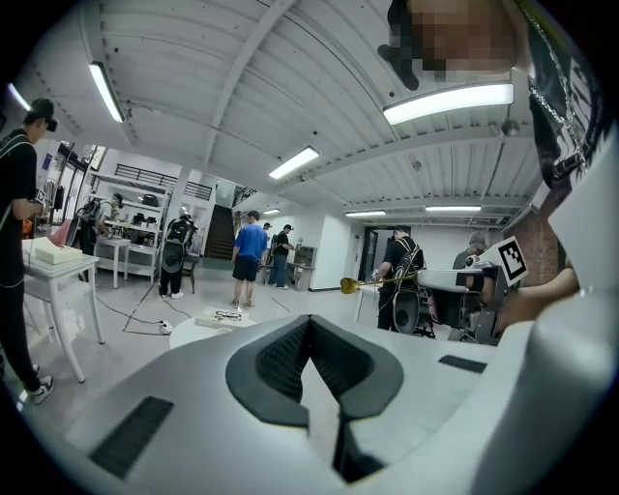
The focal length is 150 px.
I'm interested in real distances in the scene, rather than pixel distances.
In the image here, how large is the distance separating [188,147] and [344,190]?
3991 millimetres

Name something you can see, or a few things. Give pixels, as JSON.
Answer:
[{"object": "spoon", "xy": [349, 285]}, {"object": "white table", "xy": [57, 266]}]

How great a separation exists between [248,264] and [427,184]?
3.81 m

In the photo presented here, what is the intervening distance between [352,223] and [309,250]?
2121 millimetres

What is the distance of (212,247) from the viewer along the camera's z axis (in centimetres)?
527.1

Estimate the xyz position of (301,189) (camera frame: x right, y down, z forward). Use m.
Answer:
(-0.181, -1.655, 4.140)

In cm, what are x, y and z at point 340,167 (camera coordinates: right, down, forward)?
(60.1, -140.3, 239.2)

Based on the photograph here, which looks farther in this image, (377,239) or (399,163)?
(377,239)

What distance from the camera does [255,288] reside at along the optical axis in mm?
3564

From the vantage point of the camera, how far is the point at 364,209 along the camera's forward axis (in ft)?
13.78

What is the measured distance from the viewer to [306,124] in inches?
67.83

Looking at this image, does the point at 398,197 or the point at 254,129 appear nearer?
the point at 254,129

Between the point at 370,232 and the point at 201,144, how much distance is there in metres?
6.24

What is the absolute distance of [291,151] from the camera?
2.42 meters

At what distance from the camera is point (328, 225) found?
451.5cm

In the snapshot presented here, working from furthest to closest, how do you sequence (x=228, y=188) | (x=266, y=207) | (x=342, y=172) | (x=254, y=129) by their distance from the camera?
(x=228, y=188) → (x=266, y=207) → (x=342, y=172) → (x=254, y=129)

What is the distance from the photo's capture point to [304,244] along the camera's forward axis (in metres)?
4.75

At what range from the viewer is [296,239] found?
500.9 cm
